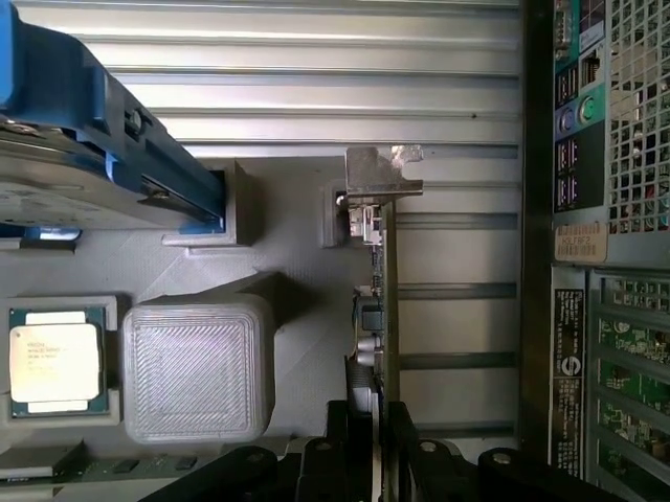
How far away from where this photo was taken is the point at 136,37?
0.220 meters

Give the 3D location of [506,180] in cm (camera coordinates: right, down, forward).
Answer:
(9.5, -4.2, 22.7)

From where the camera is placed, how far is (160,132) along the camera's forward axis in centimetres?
10.9

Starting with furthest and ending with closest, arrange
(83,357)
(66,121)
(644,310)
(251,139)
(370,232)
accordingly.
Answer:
(251,139)
(83,357)
(644,310)
(370,232)
(66,121)

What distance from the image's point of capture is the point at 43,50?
61mm

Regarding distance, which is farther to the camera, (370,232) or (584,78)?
(584,78)

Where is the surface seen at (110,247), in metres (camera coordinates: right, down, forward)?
(-0.116, -0.004, 0.212)

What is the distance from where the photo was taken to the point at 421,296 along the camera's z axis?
22.6 centimetres

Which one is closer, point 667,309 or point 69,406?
point 667,309

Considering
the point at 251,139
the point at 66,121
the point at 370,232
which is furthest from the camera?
the point at 251,139

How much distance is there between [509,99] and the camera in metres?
0.227

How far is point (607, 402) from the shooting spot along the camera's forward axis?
0.199 m

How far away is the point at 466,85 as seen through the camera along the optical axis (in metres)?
0.226

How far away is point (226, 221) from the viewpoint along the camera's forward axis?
0.179 metres

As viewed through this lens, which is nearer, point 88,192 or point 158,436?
point 158,436

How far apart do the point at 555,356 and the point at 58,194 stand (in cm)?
22.4

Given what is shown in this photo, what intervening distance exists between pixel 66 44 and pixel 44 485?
20.1 cm

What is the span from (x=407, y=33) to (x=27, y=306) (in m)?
0.242

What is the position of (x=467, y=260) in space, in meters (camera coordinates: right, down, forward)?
(0.073, 0.003, 0.227)

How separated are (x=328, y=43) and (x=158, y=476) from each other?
235 mm

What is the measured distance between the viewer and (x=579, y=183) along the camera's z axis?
0.189 meters

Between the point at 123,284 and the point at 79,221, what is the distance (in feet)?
0.154

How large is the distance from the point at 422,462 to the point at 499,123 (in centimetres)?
19.5
